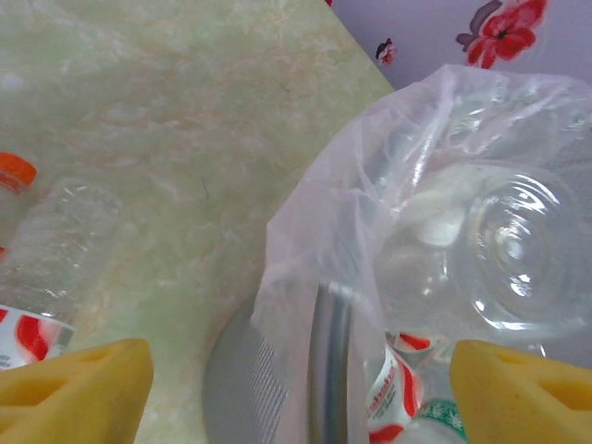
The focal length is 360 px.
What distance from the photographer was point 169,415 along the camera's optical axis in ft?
0.984

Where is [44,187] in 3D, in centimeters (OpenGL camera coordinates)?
(-22.8, 3.1, -32.7)

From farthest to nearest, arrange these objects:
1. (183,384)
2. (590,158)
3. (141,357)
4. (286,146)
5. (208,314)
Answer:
(286,146)
(208,314)
(183,384)
(590,158)
(141,357)

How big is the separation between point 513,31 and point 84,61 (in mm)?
539

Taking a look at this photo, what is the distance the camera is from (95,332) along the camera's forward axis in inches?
11.85

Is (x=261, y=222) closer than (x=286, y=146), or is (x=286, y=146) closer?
(x=261, y=222)

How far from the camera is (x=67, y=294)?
0.258m

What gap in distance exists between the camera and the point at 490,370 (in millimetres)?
75

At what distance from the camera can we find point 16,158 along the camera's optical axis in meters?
0.286

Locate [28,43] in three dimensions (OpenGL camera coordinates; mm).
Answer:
(-275, 182, -369)

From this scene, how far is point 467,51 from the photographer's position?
538 millimetres

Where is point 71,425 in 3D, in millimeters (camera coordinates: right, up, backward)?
(-39, -36, -63)

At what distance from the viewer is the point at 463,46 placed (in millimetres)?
540

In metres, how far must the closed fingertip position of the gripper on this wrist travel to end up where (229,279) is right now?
0.276

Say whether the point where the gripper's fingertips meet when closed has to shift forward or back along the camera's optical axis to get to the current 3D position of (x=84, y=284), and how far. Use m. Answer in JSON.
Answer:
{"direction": "forward", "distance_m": 0.179}

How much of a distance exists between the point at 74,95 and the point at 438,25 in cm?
51.1

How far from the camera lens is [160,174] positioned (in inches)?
14.71

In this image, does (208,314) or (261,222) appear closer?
(208,314)

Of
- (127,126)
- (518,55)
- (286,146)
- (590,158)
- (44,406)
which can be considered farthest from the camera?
(518,55)

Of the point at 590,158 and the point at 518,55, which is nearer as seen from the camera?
the point at 590,158

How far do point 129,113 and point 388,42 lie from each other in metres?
0.455

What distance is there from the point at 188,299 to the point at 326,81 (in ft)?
1.177

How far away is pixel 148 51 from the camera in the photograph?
423 millimetres

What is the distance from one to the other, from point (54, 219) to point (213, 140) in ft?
0.630

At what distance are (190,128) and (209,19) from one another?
177 mm

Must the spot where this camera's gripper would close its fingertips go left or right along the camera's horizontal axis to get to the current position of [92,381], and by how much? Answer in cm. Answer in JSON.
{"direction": "left", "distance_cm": 4.0}

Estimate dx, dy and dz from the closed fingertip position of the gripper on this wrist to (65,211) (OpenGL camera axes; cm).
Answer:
(-17.6, 3.8, -17.8)
